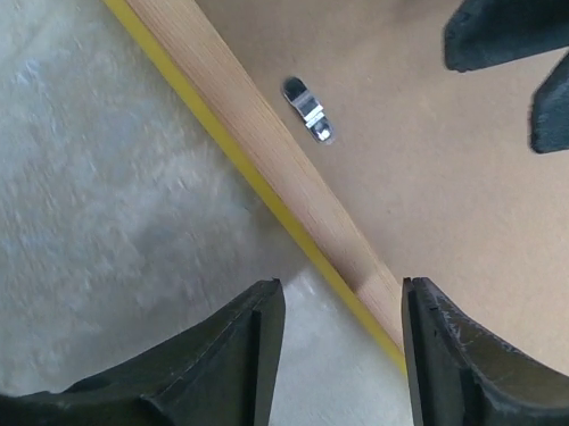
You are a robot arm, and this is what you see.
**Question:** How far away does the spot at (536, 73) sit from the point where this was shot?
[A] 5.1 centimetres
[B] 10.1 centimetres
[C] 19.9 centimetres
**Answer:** [C] 19.9 centimetres

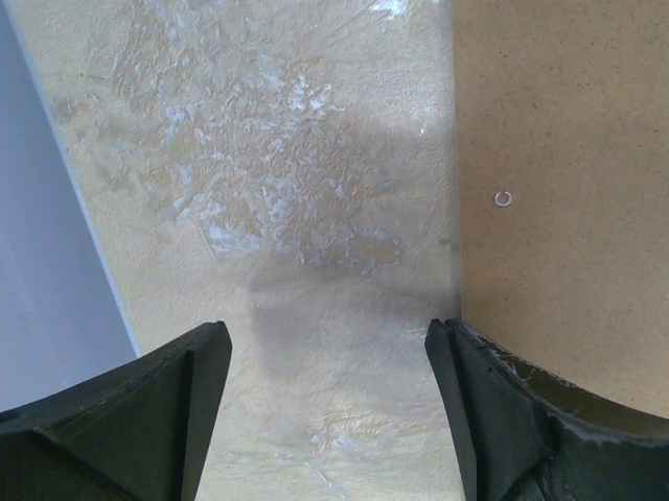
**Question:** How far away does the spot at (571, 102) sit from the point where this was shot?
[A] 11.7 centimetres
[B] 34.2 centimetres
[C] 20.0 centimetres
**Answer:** [A] 11.7 centimetres

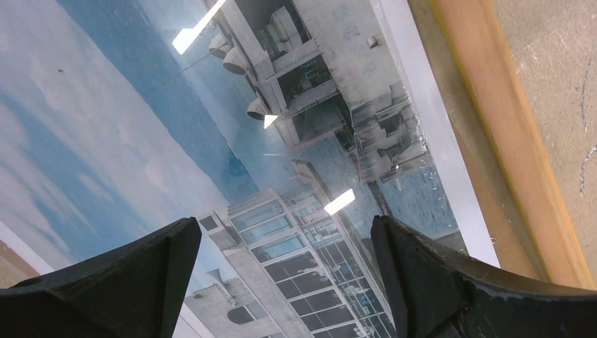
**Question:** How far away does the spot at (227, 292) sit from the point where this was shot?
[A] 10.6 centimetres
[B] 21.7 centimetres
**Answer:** [B] 21.7 centimetres

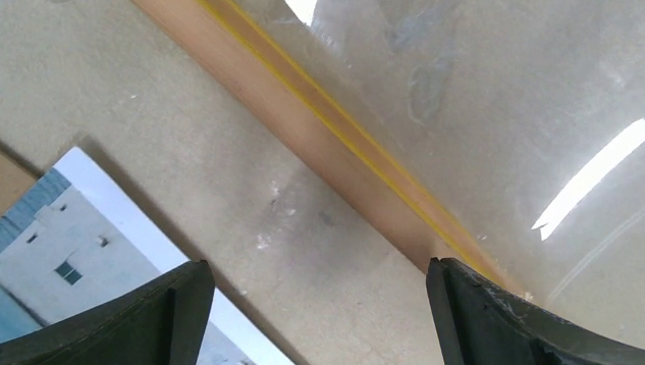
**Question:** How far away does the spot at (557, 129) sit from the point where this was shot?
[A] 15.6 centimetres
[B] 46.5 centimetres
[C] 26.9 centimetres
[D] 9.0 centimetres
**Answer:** [A] 15.6 centimetres

